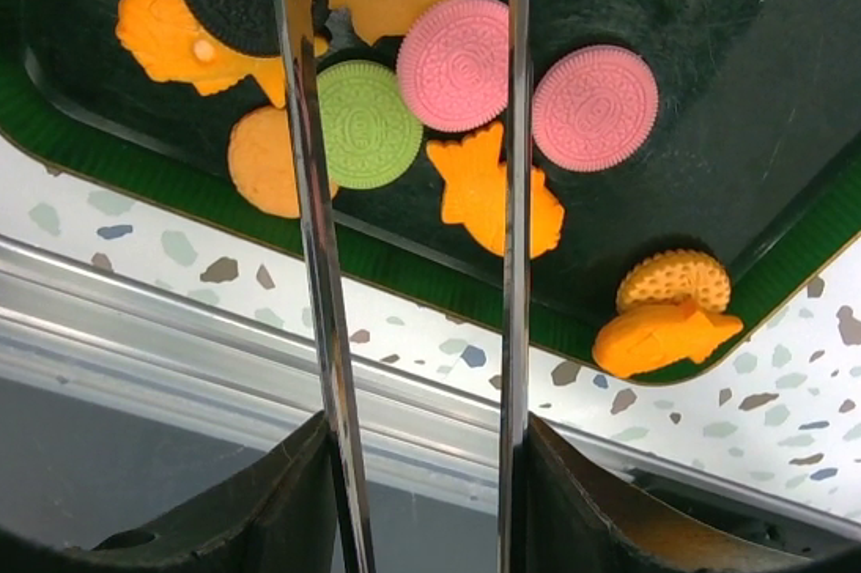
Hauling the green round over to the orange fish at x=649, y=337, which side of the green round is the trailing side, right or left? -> Left
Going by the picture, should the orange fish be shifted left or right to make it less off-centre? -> Left
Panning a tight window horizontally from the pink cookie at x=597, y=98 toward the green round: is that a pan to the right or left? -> Left
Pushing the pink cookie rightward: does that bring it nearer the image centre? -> No
